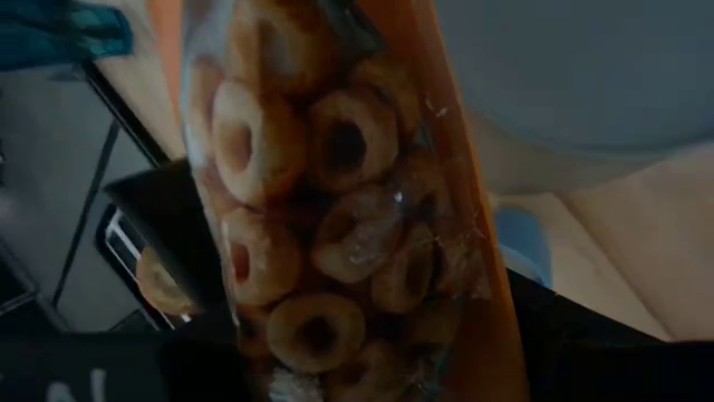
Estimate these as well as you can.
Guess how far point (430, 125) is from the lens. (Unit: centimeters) The depth is 6.6 cm.
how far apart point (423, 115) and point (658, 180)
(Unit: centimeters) approx 28.2 cm
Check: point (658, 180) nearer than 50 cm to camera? yep
